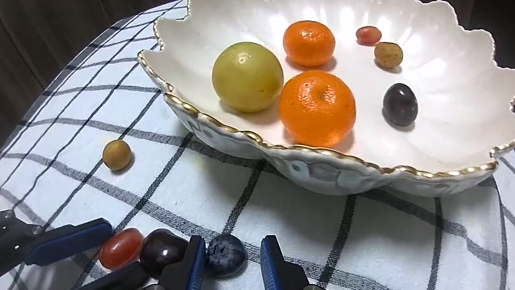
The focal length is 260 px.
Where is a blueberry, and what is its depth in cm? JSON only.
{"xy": [226, 256], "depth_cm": 12.1}
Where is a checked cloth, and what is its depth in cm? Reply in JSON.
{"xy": [354, 241], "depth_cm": 12.3}
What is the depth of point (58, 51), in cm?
72.4
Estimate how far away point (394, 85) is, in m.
0.14
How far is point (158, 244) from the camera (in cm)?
12.2
